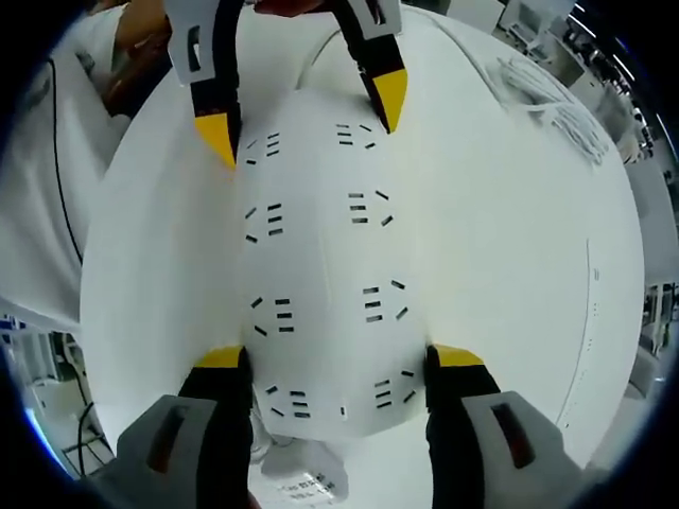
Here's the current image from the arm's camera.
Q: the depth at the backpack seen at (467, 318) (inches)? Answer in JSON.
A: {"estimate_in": null}
Q: Measure the point at (392, 397) to the point at (509, 369), straight line. Measure in inches. Answer in JSON.
A: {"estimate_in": 4.3}
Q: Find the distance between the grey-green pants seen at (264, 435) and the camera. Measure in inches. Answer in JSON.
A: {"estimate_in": null}
